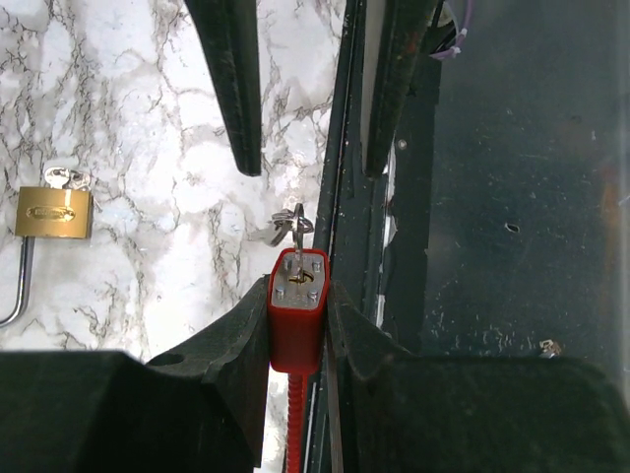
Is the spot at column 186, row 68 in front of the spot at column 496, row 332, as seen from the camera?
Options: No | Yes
Yes
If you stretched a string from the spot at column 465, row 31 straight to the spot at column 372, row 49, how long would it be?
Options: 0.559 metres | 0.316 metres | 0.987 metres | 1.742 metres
0.559 metres
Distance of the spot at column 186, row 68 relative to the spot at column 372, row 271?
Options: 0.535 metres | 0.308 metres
0.308 metres
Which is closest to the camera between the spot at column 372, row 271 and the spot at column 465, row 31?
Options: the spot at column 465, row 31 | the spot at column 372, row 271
the spot at column 372, row 271
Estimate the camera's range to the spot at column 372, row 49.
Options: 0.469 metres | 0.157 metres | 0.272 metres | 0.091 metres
0.091 metres
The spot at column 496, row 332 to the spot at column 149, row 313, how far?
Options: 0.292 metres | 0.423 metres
0.423 metres
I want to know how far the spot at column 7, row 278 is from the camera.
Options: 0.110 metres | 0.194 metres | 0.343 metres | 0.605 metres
0.343 metres
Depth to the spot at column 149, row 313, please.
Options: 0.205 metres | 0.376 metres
0.376 metres
